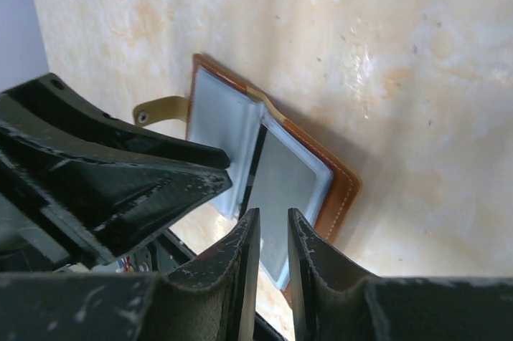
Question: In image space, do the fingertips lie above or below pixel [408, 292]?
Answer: above

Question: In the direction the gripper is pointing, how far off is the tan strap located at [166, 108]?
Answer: 4.1 in

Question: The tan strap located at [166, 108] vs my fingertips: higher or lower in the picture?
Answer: higher

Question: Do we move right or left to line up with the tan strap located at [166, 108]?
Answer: left

